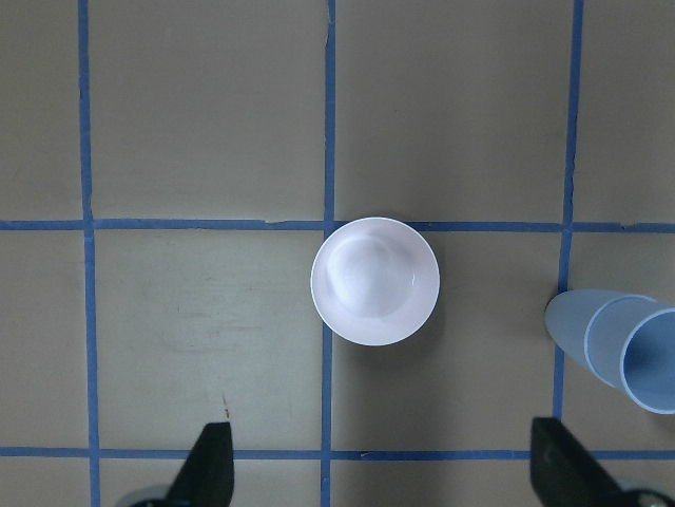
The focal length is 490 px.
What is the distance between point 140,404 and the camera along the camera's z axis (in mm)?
504

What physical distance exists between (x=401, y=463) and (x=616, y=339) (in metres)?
0.258

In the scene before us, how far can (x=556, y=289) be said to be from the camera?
498 millimetres

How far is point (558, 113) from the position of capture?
1.589 ft

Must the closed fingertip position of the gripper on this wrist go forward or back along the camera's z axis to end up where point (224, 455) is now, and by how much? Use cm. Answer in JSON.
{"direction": "back", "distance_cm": 2.4}

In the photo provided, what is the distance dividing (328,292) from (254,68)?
231 millimetres

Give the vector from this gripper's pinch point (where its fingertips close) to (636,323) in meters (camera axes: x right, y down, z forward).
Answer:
(0.201, -0.008, 0.192)

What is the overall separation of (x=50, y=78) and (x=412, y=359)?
45.5cm

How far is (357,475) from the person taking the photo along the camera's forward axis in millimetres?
512

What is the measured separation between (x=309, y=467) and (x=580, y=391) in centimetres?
29.3

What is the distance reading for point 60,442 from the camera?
1.662 feet

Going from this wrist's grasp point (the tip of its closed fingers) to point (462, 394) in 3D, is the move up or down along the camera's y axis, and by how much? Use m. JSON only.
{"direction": "down", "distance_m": 0.086}

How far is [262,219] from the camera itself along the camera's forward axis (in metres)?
0.490

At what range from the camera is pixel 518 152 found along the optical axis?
0.487 m

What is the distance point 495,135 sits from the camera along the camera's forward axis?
485 millimetres

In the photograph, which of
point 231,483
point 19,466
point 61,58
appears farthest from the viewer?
point 19,466

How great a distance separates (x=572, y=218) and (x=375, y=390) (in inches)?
10.42

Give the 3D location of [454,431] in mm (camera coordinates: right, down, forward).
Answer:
(118, 183, 509)

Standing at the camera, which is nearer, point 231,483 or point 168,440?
point 231,483

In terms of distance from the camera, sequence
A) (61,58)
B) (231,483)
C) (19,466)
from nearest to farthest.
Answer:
(231,483)
(61,58)
(19,466)

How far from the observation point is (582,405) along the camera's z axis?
1.668 feet

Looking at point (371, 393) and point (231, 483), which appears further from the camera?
point (371, 393)

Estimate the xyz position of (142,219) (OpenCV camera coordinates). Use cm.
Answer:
(-19.7, -3.6, 48.9)

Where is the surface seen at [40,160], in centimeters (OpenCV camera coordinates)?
(-29.7, -9.4, 48.3)

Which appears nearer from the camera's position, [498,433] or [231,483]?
[231,483]

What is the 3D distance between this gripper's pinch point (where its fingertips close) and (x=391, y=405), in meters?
0.362

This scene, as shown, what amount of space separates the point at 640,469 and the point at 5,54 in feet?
2.530
